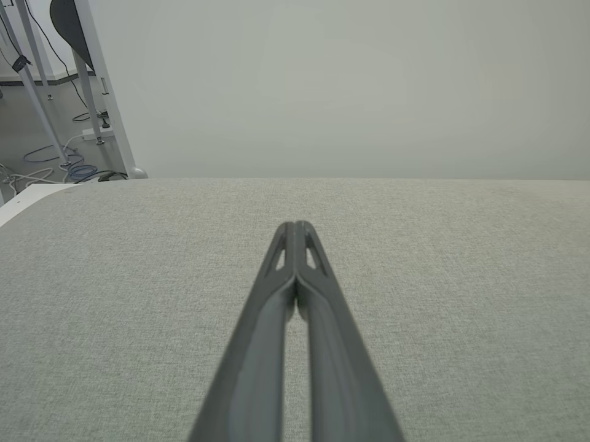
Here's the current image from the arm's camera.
The spot at column 482, row 28 and the spot at column 24, row 126: which is further from the camera?
[1] the spot at column 24, row 126 [2] the spot at column 482, row 28
[1]
Need depth of the spot at column 506, row 42 from the camera.
[1] 97.4 cm [2] 53.7 cm [3] 176.5 cm
[2]
The spot at column 314, row 127 and the spot at column 192, row 18: distance?
[1] 31.7 cm [2] 16.2 cm
[1]
How far from the camera would you say the spot at column 192, row 18 is?
[1] 90.4 cm [2] 153.7 cm [3] 53.2 cm
[3]
Guess how far the spot at column 314, row 127 is from the lens.
[1] 34.8 cm [2] 65.5 cm [3] 18.5 cm [4] 9.8 cm
[2]
how far the spot at column 482, row 28 from the spot at column 572, row 73
[1] 38.7 cm [2] 11.5 cm [3] 21.1 cm [4] 6.3 cm
[3]
Of the two, the spot at column 572, row 73 and the spot at column 418, row 198, which one is farther back?
[1] the spot at column 418, row 198 [2] the spot at column 572, row 73
[2]
